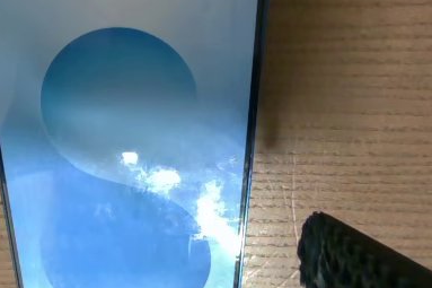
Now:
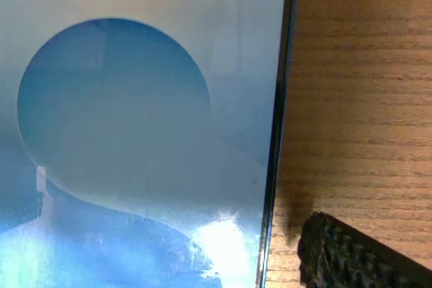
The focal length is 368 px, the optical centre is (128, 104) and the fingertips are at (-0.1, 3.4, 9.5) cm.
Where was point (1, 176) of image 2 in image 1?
[26, 157]
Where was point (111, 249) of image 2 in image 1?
[115, 215]
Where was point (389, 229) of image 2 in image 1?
[350, 201]
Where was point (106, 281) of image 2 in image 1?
[113, 245]
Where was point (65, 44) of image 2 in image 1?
[81, 48]
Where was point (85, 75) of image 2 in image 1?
[96, 73]
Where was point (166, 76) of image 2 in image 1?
[161, 74]
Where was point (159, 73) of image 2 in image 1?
[156, 72]
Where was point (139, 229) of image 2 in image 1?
[140, 199]
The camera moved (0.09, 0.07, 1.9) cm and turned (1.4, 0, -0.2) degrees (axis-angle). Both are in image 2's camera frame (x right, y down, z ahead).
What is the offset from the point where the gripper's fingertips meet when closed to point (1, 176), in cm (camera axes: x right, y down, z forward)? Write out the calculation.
Same point in image 1: (26, 157)
Lens distortion: small
Corrected for the turn = (26, 157) rotated by (-1.4, 0, 0.2) degrees = (25, 166)
Shift in x = 25 - 1 = 24 px
Pixels from centre = 25 - 128 = -103 px
Depth = (focal length * move right - pixels from centre * move ahead) / shift = (368 * 0.09 - (-103) * 1.9) / 24 = (33.12 - (-195.7)) / 24 = 228.82 / 24 = 9.5 cm
Right of the camera = (x - centre x) * depth / focal length = (1 - 128) * 9.5 / 368 = -3.3 cm
Down from the camera = (y - centre y) * depth / focal length = (176 - 104) * 9.5 / 368 = 1.9 cm
Offset = (right, down, depth) - fingertips = (-3.3, 1.9, 9.5) - (-0.1, 3.4, 9.5) = (-3.2, -1.5, 0.0) cm
Would closing now pinch that exact spot? maybe
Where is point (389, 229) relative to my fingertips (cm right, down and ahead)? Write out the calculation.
Same point in image 1: (350, 201)
Lens distortion: small
Corrected for the turn = (350, 201) rotated by (-1.4, 0, 0.2) degrees = (351, 211)
Shift in x = 351 - 389 = -38 px
Pixels from centre = 351 - 128 = 223 px
Depth = (focal length * move right - pixels from centre * move ahead) / shift = (368 * 0.09 - 223 * 1.9) / (-38) = (33.12 - 423.7) / (-38) = -390.58 / (-38) = 10.3 cm
Right of the camera = (x - centre x) * depth / focal length = (389 - 128) * 10.3 / 368 = 7.3 cm
Down from the camera = (y - centre y) * depth / focal length = (229 - 104) * 10.3 / 368 = 3.5 cm
Offset = (right, down, depth) - fingertips = (7.3, 3.5, 10.3) - (-0.1, 3.4, 9.5) = (7.4, 0.1, 0.8) cm
Would closing now pinch that exact spot? no
